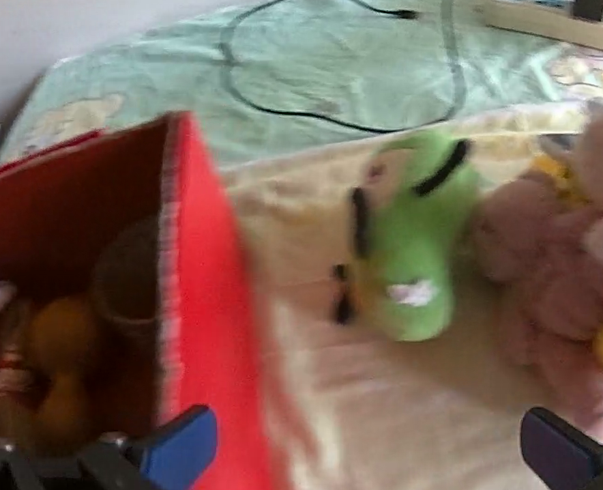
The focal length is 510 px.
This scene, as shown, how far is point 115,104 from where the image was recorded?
0.527m

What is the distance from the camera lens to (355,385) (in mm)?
287

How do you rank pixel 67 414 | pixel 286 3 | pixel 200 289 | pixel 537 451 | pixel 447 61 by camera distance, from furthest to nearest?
pixel 286 3 → pixel 447 61 → pixel 67 414 → pixel 200 289 → pixel 537 451

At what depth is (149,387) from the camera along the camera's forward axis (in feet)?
0.989

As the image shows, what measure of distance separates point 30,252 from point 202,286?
6.89 inches

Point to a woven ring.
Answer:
[130, 279]

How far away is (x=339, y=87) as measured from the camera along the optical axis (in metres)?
0.455

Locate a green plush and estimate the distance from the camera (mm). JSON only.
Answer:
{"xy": [413, 252], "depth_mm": 256}

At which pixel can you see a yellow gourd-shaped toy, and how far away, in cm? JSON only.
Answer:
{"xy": [62, 361], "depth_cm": 29.2}

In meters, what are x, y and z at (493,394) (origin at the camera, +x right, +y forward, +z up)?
(0.108, 0.264, -0.084)

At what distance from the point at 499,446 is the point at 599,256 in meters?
0.117

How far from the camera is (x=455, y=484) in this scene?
0.788 ft

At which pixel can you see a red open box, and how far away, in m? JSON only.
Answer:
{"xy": [202, 272], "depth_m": 0.235}

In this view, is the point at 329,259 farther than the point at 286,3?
No

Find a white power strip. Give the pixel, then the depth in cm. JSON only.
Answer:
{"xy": [556, 6], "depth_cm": 43.1}

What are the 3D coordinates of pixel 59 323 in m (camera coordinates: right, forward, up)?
(-0.156, 0.296, -0.046)

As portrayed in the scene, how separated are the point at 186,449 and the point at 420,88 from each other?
39.4 cm

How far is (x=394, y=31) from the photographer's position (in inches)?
19.62

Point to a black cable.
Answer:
(315,114)

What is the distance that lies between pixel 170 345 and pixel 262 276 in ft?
0.556

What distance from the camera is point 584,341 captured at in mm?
229

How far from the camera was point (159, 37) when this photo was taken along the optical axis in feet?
1.965

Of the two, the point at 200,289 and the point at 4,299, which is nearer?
the point at 200,289
